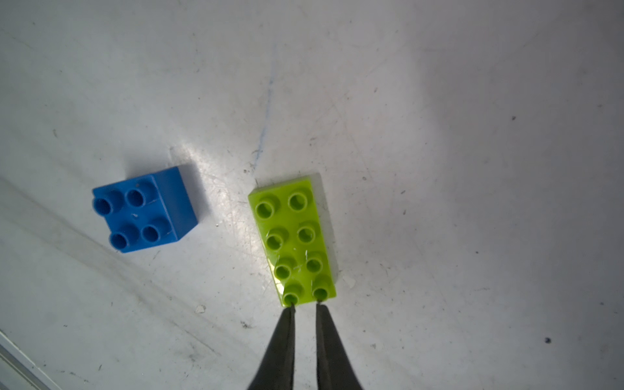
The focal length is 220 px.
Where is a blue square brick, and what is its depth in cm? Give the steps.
Pixel: (145, 209)
Endpoints: (135, 177), (154, 246)
Size in pixels = sqrt((154 - 135)**2 + (246 - 177)**2) = 72 px
Real size ~ 3.0 cm
Depth = focal length * real size / size in pixels = 220 * 3.0 / 72 = 9.2 cm
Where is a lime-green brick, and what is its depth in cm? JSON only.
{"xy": [292, 241], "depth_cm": 11.0}
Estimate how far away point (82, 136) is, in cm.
10.8
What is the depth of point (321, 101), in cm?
10.2
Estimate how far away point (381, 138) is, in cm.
10.6
